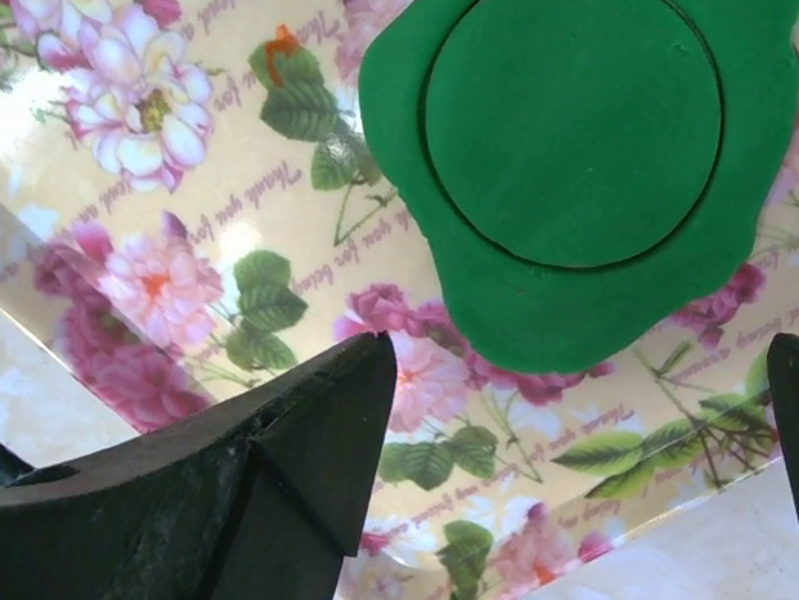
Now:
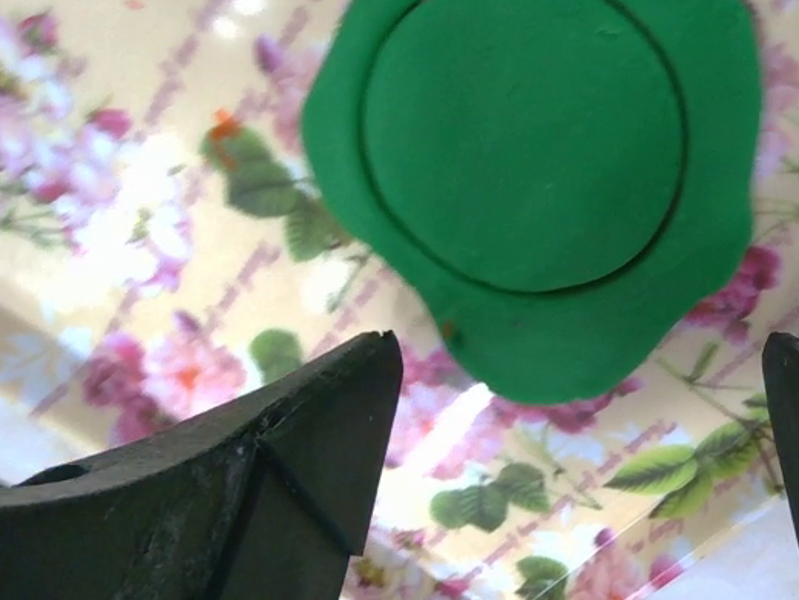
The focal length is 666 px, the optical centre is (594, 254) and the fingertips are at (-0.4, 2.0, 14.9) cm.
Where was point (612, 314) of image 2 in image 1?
[610, 298]
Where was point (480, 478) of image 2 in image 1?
[434, 435]
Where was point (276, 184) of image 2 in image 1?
[319, 110]
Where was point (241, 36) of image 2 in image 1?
out of view
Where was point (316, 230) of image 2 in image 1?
[345, 163]
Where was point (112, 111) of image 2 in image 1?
out of view
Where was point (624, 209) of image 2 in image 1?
[645, 203]
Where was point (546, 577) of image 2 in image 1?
[470, 543]
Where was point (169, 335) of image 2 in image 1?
[149, 235]
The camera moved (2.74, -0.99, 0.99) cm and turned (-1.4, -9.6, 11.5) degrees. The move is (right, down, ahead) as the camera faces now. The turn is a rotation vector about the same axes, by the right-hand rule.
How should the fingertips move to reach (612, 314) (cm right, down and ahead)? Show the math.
Same point in image 1: (610, 298)
Lens distortion: small
Corrected for the turn = (610, 298) rotated by (1.4, 9.6, -11.5) degrees = (729, 267)
Disparity in x = 729 - 612 = 117 px
Pixels from centre = 729 - 594 = 135 px
Depth = (focal length * move right - pixels from centre * move ahead) / disparity = (666 * 2.74 - 135 * 0.99) / 117 = (1824.84 - 133.65) / 117 = 1691.19 / 117 = 14.5 cm
Right of the camera = (x - centre x) * depth / focal length = (612 - 594) * 14.5 / 666 = 0.4 cm
Down from the camera = (y - centre y) * depth / focal length = (314 - 254) * 14.5 / 666 = 1.3 cm
From the fingertips = (right, down, depth) - fingertips = (0.4, 1.3, 14.5) - (-0.4, 2.0, 14.9) = (0.8, -0.7, -0.4) cm
Would the fingertips close on that exact spot? yes
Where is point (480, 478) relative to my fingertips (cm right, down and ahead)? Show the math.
Same point in image 1: (434, 435)
Lens distortion: small
Corrected for the turn = (434, 435) rotated by (1.4, 9.6, -11.5) degrees = (585, 431)
Disparity in x = 585 - 480 = 105 px
Pixels from centre = 585 - 594 = -9 px
Depth = (focal length * move right - pixels from centre * move ahead) / disparity = (666 * 2.74 - (-9) * 0.99) / 105 = (1824.84 - (-8.91)) / 105 = 1833.75 / 105 = 17.5 cm
Right of the camera = (x - centre x) * depth / focal length = (480 - 594) * 17.5 / 666 = -3.0 cm
Down from the camera = (y - centre y) * depth / focal length = (478 - 254) * 17.5 / 666 = 5.9 cm
From the fingertips = (right, down, depth) - fingertips = (-3.0, 5.9, 17.5) - (-0.4, 2.0, 14.9) = (-2.6, 3.9, 2.6) cm
Would the fingertips close on that exact spot? no
